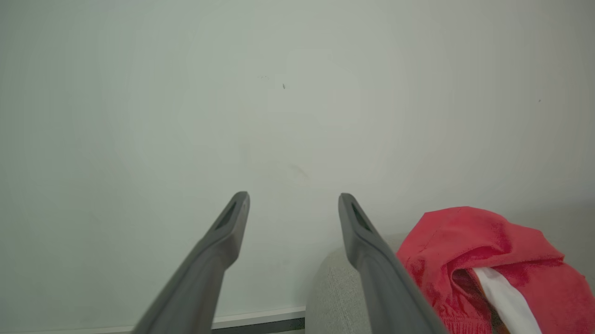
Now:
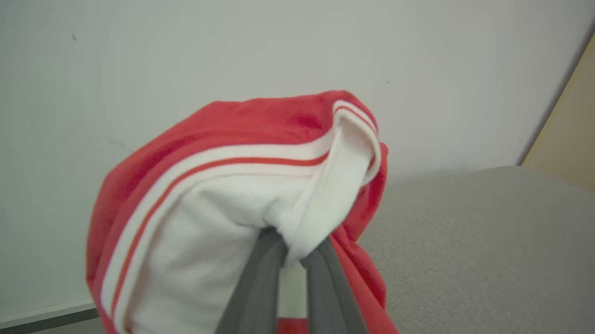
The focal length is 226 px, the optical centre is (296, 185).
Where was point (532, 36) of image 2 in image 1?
out of view
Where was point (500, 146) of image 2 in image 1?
out of view
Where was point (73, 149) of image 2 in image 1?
[245, 161]
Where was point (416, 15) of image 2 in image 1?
[539, 46]
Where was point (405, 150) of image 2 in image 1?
[531, 174]
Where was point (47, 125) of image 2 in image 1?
[232, 141]
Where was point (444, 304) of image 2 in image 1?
out of view
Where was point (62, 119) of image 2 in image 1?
[244, 137]
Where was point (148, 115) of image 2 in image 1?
[308, 135]
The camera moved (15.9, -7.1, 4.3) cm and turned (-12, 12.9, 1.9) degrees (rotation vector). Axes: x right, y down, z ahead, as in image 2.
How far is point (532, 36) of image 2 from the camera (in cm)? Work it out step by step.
In image 1: out of view, so can't triangulate
Depth ≈ 49.5 cm
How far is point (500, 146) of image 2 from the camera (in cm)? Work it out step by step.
In image 1: out of view, so can't triangulate
Depth ≈ 66.9 cm
